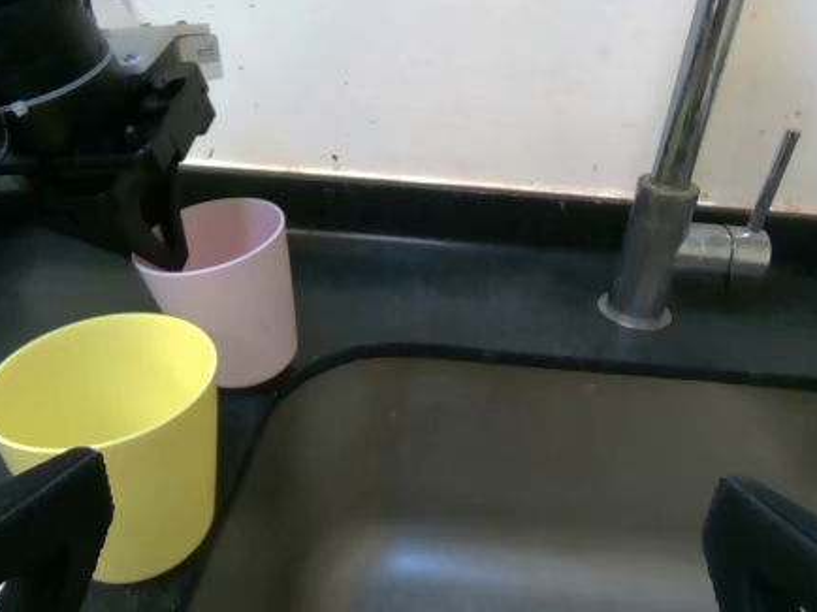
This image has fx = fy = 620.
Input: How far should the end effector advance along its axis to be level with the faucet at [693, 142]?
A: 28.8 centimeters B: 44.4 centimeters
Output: A
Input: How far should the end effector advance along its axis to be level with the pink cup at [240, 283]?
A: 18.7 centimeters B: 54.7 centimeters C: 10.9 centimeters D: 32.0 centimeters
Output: A
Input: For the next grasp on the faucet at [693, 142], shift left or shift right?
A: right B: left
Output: A
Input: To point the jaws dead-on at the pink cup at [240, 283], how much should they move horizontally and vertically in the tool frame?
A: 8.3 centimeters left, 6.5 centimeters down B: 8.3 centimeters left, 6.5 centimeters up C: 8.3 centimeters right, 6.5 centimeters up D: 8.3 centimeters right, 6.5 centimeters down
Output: A
